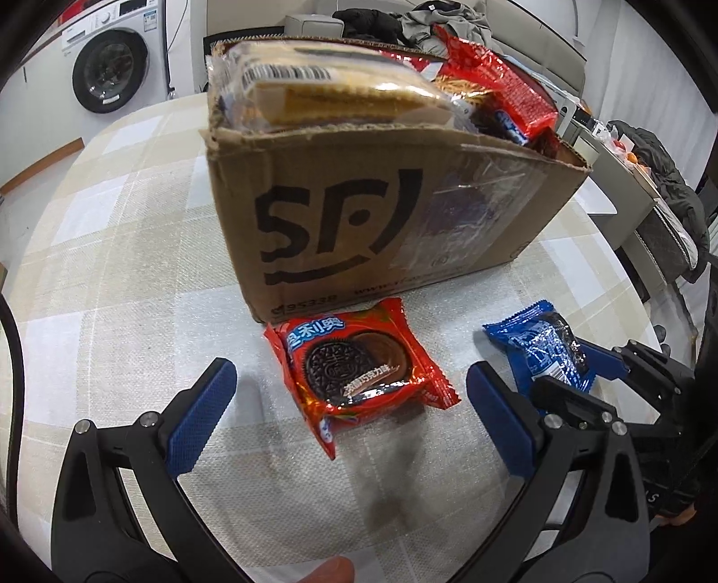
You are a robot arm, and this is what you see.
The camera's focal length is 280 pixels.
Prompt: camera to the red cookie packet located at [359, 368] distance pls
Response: The depth is 12.6 cm.

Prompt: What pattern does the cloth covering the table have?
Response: Beige and white checks

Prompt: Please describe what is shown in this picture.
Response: A two-jawed gripper is positioned over a cloth-covered table, with a red cookie packet between its jaws, a blue packet to the right, and a cardboard box full of packaged snacks behind them.

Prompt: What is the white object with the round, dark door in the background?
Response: A front-loading washing machine

